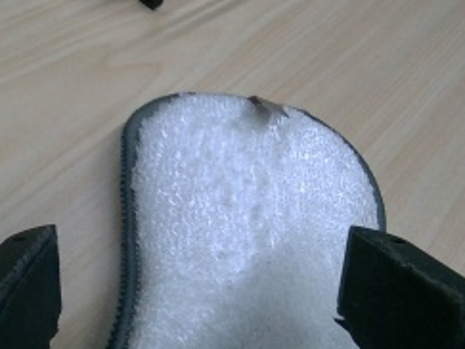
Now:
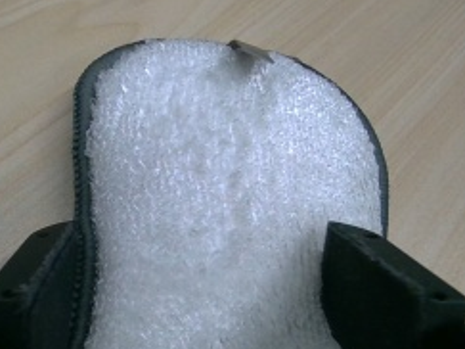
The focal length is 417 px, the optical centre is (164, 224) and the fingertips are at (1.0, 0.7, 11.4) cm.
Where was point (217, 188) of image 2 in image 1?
[241, 219]
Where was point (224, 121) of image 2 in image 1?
[247, 164]
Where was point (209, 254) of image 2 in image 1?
[235, 274]
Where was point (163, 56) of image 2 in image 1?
[195, 108]
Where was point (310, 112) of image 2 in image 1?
[319, 157]
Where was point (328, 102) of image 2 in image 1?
[333, 149]
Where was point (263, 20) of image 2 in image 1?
[265, 62]
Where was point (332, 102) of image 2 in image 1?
[336, 149]
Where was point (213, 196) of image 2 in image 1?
[238, 225]
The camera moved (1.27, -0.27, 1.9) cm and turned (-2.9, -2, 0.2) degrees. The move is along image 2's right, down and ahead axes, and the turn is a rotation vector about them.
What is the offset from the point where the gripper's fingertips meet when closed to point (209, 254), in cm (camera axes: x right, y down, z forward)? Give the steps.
Match in image 1: (235, 274)
Lens distortion: small
Corrected for the turn = (235, 274) rotated by (2.9, 2, -0.2) degrees = (250, 253)
Disparity in x = 250 - 209 = 41 px
Pixels from centre = 250 - 164 = 86 px
Depth = (focal length * move right - pixels from centre * move ahead) / disparity = (417 * 1.27 - 86 * 1.9) / 41 = (529.59 - 163.4) / 41 = 366.19 / 41 = 8.9 cm
Right of the camera = (x - centre x) * depth / focal length = (209 - 164) * 8.9 / 417 = 1.0 cm
Down from the camera = (y - centre y) * depth / focal length = (254 - 224) * 8.9 / 417 = 0.6 cm
From the fingertips = (right, down, depth) - fingertips = (1.0, 0.6, 8.9) - (1.0, 0.7, 11.4) = (0.0, -0.1, -2.5) cm
If I closed now, would that point be between the fingertips? yes
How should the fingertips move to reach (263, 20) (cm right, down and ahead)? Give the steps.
Match in image 1: (265, 62)
Lens distortion: small
Corrected for the turn = (265, 62) rotated by (2.9, 2, -0.2) degrees = (282, 35)
Disparity in x = 282 - 263 = 19 px
Pixels from centre = 282 - 164 = 118 px
Depth = (focal length * move right - pixels from centre * move ahead) / disparity = (417 * 1.27 - 118 * 1.9) / 19 = (529.59 - 224.2) / 19 = 305.39 / 19 = 16.1 cm
Right of the camera = (x - centre x) * depth / focal length = (263 - 164) * 16.1 / 417 = 3.8 cm
Down from the camera = (y - centre y) * depth / focal length = (20 - 224) * 16.1 / 417 = -7.9 cm
From the fingertips = (right, down, depth) - fingertips = (3.8, -7.9, 16.1) - (1.0, 0.7, 11.4) = (2.8, -8.6, 4.7) cm
If I closed now, would that point be between the fingertips? no
